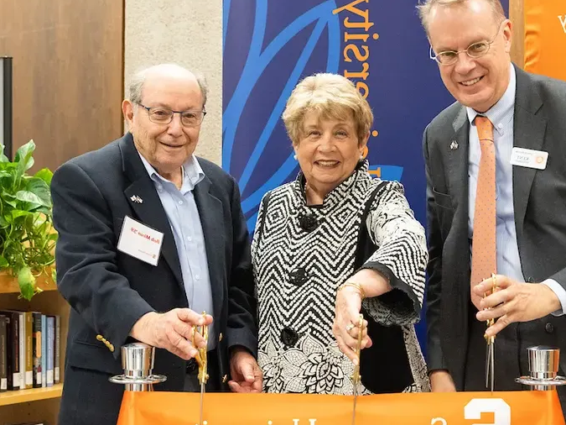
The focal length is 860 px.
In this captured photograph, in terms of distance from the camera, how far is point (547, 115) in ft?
6.78

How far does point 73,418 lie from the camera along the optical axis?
2.21m

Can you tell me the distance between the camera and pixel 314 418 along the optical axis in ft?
5.58

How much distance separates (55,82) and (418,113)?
2.83 metres

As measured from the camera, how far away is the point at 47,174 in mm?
3387

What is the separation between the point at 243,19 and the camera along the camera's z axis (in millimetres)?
3509

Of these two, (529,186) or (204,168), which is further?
(204,168)

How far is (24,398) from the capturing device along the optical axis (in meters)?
3.39

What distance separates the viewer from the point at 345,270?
2.15 meters

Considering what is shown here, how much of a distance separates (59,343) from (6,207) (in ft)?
2.16

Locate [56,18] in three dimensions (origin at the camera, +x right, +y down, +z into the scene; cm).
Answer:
(-136, -117, 533)

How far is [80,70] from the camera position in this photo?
16.7ft

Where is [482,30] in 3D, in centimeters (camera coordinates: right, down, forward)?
(48, -43, 203)

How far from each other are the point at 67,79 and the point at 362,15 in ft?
8.09

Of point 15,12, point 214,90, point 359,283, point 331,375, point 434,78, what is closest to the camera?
point 359,283

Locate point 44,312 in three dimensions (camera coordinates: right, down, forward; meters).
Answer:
(-0.99, 0.41, 3.67)

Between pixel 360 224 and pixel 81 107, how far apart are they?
10.7 feet

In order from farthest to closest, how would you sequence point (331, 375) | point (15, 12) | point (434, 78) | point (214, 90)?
point (15, 12) → point (214, 90) → point (434, 78) → point (331, 375)

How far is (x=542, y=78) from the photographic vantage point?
7.00ft

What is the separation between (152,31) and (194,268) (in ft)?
7.51

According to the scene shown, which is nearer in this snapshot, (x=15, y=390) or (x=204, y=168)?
(x=204, y=168)

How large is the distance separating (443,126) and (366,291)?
65 cm
